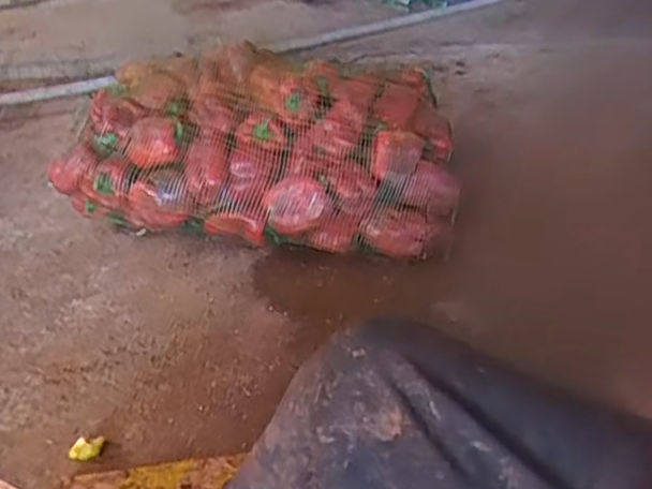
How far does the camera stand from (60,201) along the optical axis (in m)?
1.420

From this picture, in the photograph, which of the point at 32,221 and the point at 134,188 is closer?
the point at 134,188

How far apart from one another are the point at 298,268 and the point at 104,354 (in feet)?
1.295

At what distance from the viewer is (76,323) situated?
114.7cm

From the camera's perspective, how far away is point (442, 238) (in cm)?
125.3

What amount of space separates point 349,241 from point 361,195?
93mm

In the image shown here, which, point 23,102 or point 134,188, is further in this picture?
point 23,102

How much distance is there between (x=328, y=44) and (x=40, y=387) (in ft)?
5.245

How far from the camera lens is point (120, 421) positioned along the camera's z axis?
98.6 centimetres

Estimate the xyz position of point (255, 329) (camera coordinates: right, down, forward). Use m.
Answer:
(-0.121, 0.147, 1.132)

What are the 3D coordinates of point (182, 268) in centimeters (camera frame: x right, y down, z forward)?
(-27.8, 4.7, 127.9)

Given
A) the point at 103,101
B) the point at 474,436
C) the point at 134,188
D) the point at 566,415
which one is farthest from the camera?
the point at 103,101

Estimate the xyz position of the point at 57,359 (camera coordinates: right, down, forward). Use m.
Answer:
(-0.445, 0.191, 1.089)

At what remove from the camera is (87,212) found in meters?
1.321

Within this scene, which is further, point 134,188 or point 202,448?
point 134,188

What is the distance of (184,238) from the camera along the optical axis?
1.307m

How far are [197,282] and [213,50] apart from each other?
1.836 ft

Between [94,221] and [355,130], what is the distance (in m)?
0.563

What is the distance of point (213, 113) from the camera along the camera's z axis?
1314 millimetres

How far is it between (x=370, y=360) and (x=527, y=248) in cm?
98.2

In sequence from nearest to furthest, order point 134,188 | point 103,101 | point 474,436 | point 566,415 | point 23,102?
point 474,436 < point 566,415 < point 134,188 < point 103,101 < point 23,102

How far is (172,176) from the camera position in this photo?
4.146 feet

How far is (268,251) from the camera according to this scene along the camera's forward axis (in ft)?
4.215
